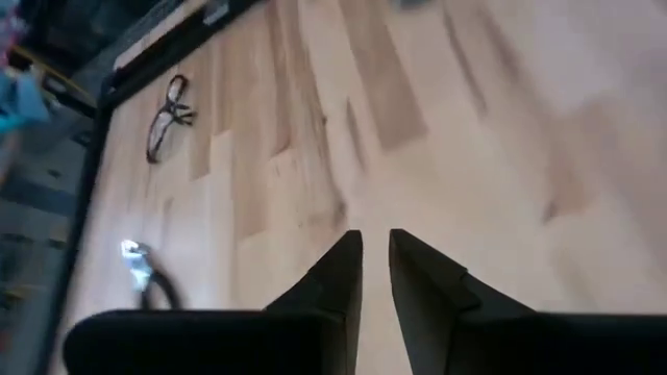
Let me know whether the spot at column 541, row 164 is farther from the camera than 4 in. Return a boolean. True
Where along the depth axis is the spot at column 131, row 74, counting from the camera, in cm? 61.7 cm.
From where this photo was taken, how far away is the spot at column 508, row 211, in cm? 23.3 cm.
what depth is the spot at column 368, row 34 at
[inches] 14.6 in.
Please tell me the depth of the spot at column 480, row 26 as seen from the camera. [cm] 30.1 cm.
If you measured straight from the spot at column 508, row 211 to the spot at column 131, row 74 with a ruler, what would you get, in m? 0.668 m.
